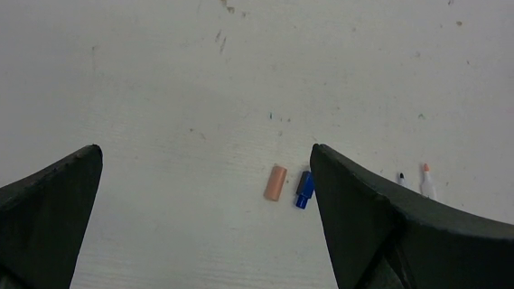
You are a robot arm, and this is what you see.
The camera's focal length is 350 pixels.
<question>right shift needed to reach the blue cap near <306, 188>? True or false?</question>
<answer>True.</answer>
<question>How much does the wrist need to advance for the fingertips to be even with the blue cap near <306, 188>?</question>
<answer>66 millimetres.</answer>
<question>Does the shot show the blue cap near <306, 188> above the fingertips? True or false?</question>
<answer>False.</answer>
